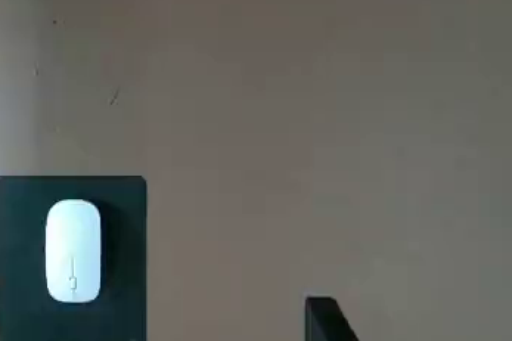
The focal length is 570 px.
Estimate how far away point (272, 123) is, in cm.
60.2
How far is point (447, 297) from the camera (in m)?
0.621
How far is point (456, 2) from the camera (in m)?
0.594
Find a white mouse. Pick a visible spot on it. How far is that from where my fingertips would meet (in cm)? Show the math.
Where the fingertips would meet: at (141, 301), depth: about 15.6 cm
White mouse: at (74, 223), depth: about 58.1 cm
Ahead = object depth - fingertip depth = 58.1 - 15.6 = 42.5 cm
Right of the fingertips: about -9.2 cm
Down from the fingertips: about 7.0 cm
Straight-line distance = sqrt(ahead^2 + right^2 + down^2) = sqrt(42.5^2 + (-9.2)^2 + 7.0^2) = 44.0 cm
